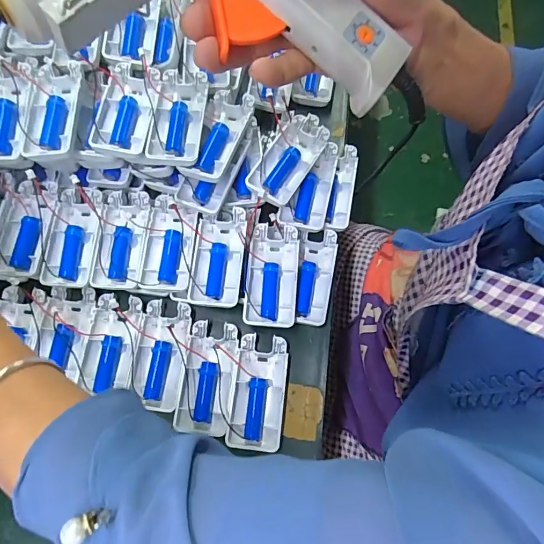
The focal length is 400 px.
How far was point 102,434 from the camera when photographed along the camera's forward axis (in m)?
0.20

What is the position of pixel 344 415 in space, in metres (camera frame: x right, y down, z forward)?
(0.096, 0.189, 0.525)

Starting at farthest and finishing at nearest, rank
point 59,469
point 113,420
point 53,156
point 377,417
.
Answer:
1. point 377,417
2. point 53,156
3. point 113,420
4. point 59,469

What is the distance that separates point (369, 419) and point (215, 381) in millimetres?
222

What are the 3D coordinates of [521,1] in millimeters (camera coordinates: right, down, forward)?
(851, -921, 1361)

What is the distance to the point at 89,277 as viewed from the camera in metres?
0.36

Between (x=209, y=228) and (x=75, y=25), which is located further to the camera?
(x=209, y=228)

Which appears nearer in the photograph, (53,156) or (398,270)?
(53,156)

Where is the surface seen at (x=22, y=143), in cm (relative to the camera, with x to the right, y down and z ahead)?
(-21.1, -10.9, 33.8)

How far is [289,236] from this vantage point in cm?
37.4

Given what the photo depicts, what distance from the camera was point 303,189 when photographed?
0.39 metres

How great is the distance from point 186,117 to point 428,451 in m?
0.32

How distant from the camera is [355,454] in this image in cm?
48.8

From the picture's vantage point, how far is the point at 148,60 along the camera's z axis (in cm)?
37.8

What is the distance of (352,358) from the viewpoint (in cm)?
54.4

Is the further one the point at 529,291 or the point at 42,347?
the point at 42,347

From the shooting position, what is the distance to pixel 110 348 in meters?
0.36

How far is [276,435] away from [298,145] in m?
0.27

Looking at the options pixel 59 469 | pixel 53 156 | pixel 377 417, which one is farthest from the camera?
pixel 377 417

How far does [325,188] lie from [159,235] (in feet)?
0.54

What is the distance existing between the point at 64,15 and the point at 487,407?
10.85 inches

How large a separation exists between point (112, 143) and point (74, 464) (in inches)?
10.43

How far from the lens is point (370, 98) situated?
0.22 metres
